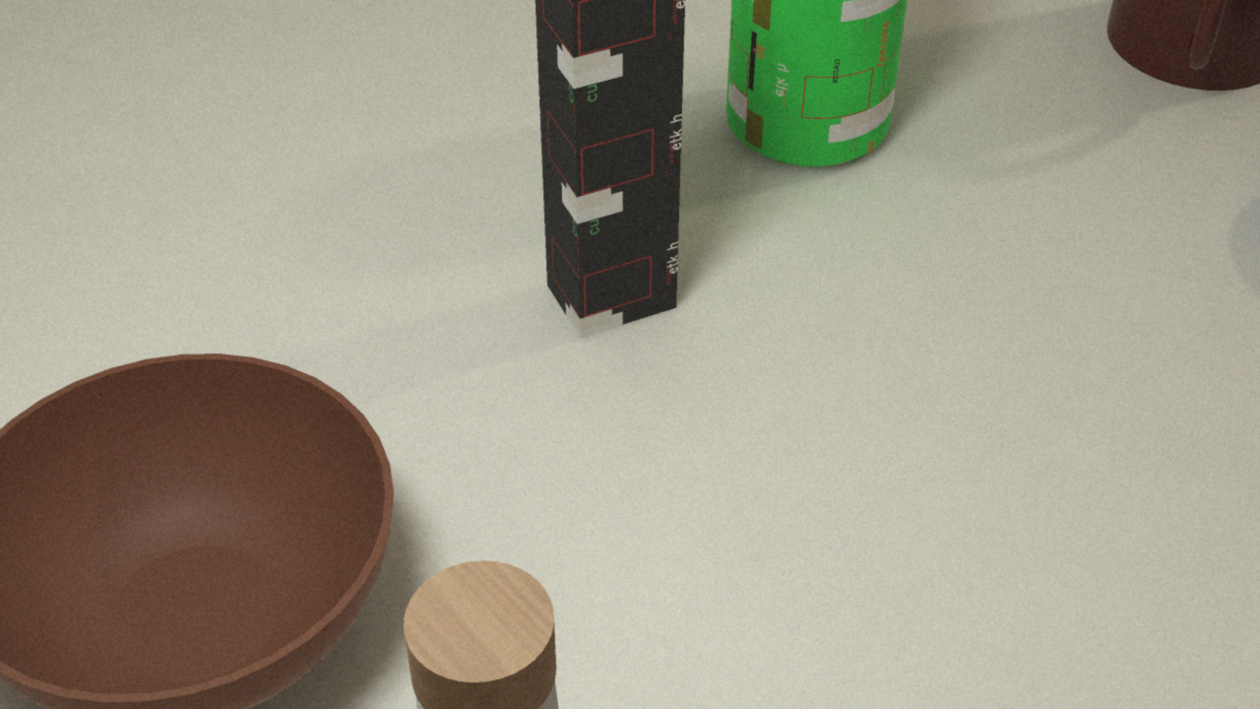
the bowl located at 185,534 depth from viewpoint: 65.0 cm
pixel 531,269 observed depth: 76.5 cm
range to pixel 655,468: 68.1 cm
